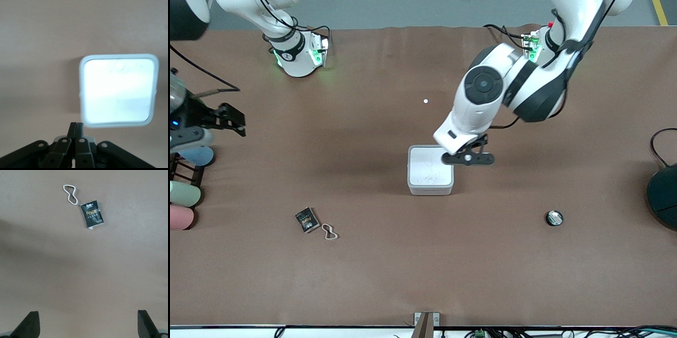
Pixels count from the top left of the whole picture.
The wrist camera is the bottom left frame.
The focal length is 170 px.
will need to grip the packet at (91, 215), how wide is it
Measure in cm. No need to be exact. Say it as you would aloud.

Five centimetres.

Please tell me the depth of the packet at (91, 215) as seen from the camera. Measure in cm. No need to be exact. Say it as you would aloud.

Fifty-one centimetres.

